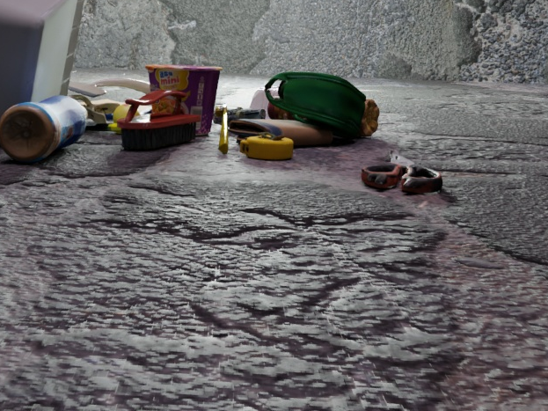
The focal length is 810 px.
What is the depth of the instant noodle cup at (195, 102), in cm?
116.9
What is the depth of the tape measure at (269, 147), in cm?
96.5
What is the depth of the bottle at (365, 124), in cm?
124.2
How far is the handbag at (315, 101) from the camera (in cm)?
113.6
